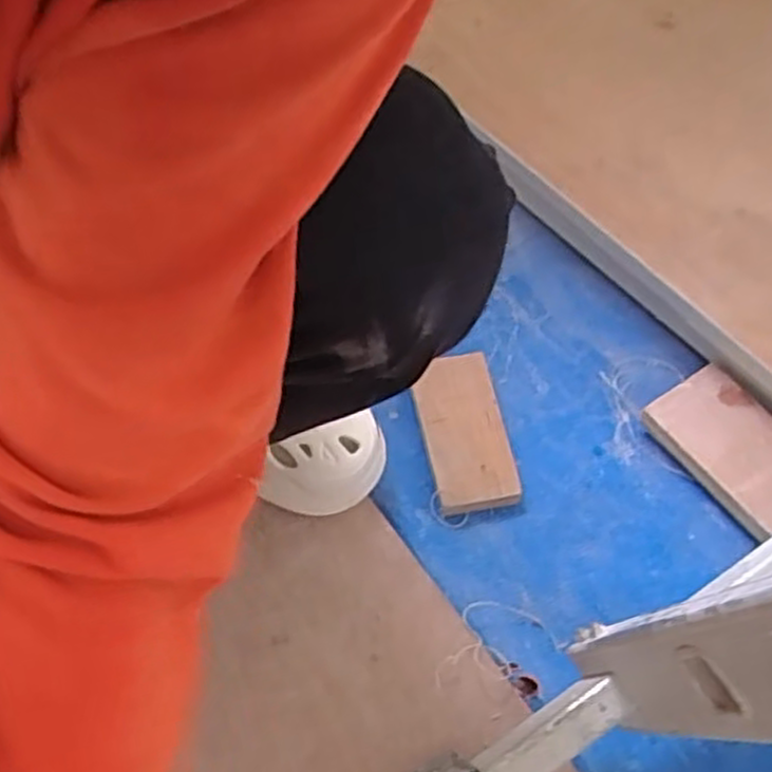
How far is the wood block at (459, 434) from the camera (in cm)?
67.4
